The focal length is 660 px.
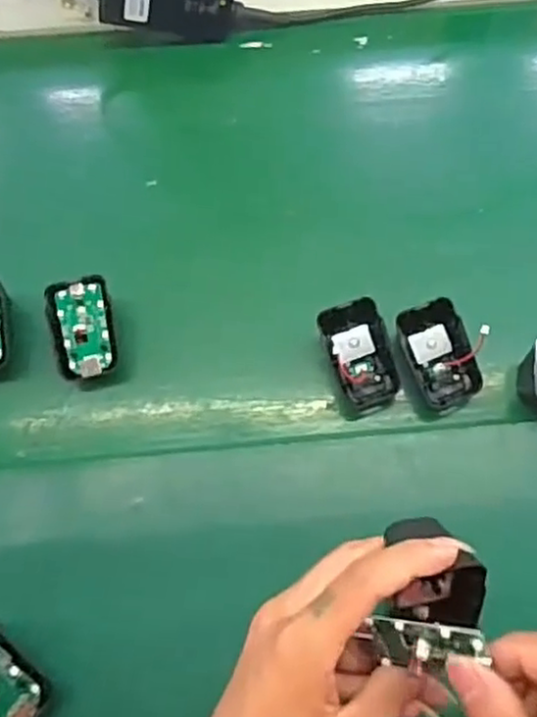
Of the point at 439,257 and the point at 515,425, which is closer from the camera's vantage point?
the point at 515,425

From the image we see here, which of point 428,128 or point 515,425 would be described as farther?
point 428,128

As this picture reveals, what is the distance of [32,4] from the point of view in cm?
61.6

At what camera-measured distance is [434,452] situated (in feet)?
1.496

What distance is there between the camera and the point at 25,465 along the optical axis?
0.486 meters

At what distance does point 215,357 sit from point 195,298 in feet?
0.171

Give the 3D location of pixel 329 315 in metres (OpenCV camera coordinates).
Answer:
(0.043, -0.032, 0.455)

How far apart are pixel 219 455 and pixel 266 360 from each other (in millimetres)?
87

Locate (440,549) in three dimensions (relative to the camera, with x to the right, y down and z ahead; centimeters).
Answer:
(7.6, 8.1, 30.2)

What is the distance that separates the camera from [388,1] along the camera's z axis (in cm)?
58.3

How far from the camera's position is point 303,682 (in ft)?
0.958

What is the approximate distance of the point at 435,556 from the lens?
0.983ft

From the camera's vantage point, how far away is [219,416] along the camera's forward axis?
0.478 metres

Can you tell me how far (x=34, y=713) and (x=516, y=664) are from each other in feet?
0.901

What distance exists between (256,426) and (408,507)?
114 millimetres

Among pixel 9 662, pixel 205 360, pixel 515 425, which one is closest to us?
pixel 9 662

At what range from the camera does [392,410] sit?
47.8 centimetres

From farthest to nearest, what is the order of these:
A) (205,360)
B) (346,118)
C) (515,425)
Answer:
1. (346,118)
2. (205,360)
3. (515,425)

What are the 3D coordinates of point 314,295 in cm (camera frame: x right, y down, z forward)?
(3.9, -5.4, 54.5)

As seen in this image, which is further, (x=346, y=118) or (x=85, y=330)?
(x=346, y=118)

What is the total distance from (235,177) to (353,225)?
110 millimetres

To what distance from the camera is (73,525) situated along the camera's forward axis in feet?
1.557

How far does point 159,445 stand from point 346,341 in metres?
0.147
